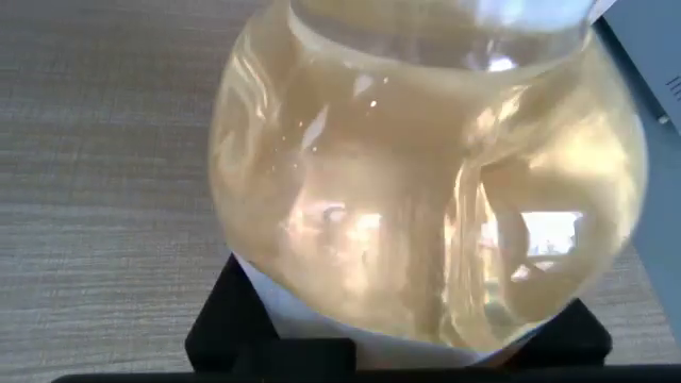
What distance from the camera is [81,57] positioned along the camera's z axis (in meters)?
0.170

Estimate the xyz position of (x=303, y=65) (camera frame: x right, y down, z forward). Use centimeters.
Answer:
(-2.0, -6.8, 19.2)

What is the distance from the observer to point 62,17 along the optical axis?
175 millimetres

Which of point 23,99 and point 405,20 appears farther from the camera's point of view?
point 405,20

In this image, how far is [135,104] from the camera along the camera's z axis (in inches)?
6.78

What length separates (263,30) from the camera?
193 millimetres

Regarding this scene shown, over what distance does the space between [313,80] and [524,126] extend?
12.2 cm

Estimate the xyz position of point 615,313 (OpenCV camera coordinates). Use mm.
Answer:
(165, 75, 205)

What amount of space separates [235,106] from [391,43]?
103mm

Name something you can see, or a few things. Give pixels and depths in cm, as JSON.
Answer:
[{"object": "bottle", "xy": [426, 181], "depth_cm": 16.8}]

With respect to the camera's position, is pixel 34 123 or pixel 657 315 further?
pixel 657 315

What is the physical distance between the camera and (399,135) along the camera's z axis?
0.610 feet

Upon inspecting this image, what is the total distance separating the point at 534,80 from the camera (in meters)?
0.212

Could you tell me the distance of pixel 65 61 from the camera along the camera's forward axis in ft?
0.547

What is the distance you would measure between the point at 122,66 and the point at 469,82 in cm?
19.0

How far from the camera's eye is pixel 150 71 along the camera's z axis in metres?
0.178

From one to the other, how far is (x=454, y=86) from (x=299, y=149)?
0.102 m
